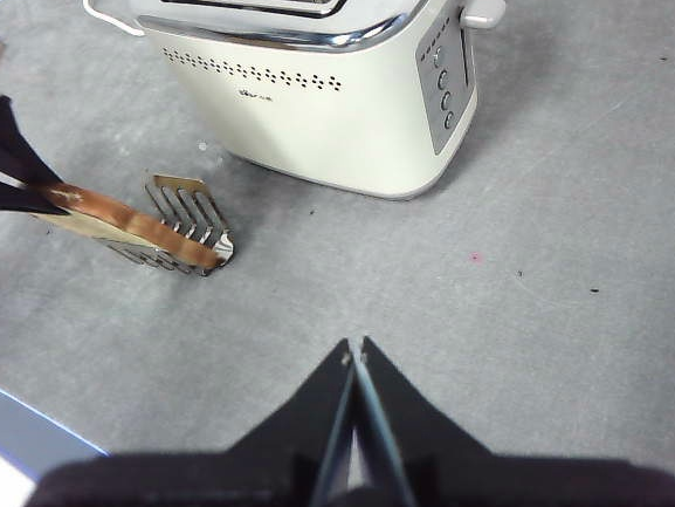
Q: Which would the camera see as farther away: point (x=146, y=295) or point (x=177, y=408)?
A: Point (x=146, y=295)
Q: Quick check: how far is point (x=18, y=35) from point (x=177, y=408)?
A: 71.1 centimetres
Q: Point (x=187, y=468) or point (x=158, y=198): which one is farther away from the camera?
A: Point (x=158, y=198)
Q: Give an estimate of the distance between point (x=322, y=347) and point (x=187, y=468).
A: 36.7 centimetres
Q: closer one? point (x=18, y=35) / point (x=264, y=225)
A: Point (x=264, y=225)
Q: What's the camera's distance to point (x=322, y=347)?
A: 42.0 centimetres
